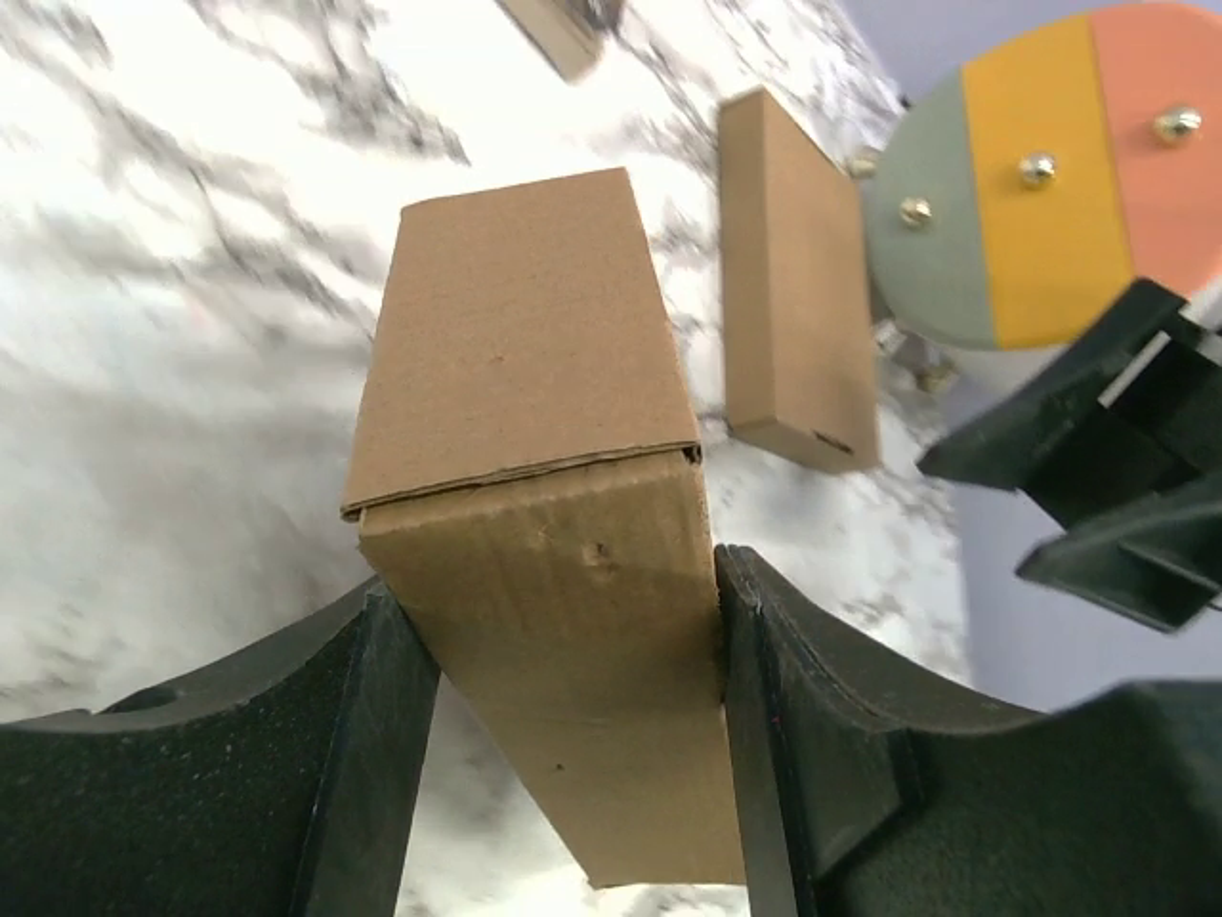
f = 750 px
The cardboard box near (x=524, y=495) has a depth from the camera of 101mm.
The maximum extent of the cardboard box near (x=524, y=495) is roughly 159mm.
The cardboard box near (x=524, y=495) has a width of 48mm.
